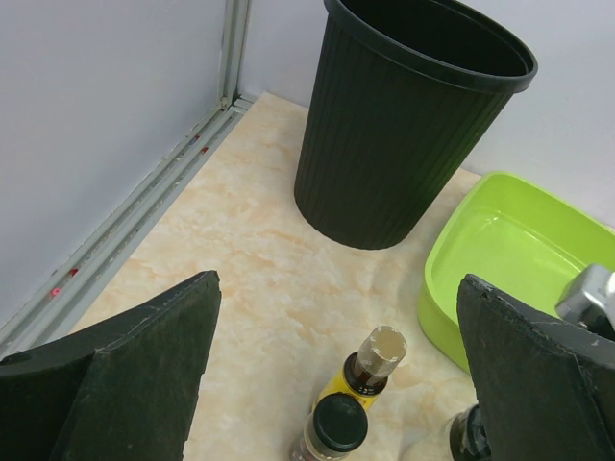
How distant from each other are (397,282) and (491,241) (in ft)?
0.669

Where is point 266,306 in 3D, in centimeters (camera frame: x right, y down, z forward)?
(-4.4, 8.4, 46.3)

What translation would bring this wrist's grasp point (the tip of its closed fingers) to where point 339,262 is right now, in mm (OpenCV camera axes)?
(32, 22, 384)

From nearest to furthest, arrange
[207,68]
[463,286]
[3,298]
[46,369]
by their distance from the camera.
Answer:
[46,369], [463,286], [3,298], [207,68]

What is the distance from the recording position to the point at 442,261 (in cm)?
56.6

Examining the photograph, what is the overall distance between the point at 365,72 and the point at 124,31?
0.262 meters

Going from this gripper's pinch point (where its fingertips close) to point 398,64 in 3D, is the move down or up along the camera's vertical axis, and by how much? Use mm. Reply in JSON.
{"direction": "up", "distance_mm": 166}

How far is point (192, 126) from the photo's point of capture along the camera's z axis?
0.711m

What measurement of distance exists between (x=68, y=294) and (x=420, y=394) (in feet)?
1.289

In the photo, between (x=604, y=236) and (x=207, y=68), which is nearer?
(x=604, y=236)

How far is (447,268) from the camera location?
0.566 metres

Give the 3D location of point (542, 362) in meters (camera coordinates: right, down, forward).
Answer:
(0.049, 0.028, 0.083)

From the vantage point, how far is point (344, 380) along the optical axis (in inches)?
12.50

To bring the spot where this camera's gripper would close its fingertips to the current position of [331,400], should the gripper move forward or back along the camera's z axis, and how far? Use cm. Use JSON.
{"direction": "forward", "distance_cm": 15.1}

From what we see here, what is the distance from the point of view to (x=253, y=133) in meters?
0.674

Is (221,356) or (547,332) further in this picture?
(221,356)

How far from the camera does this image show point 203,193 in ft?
1.829

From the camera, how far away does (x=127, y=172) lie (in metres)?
0.565

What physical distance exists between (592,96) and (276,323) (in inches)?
23.85

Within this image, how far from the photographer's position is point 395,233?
0.546 metres

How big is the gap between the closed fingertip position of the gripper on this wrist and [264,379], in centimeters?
29.2

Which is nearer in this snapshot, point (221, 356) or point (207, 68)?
point (221, 356)

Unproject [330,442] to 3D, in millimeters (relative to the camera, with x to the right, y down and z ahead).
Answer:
(16, 144, 280)

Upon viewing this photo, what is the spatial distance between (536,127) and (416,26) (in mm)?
308

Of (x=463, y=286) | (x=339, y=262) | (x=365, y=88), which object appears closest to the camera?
(x=463, y=286)

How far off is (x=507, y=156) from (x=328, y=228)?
40.4 centimetres

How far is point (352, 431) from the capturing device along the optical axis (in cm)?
28.7
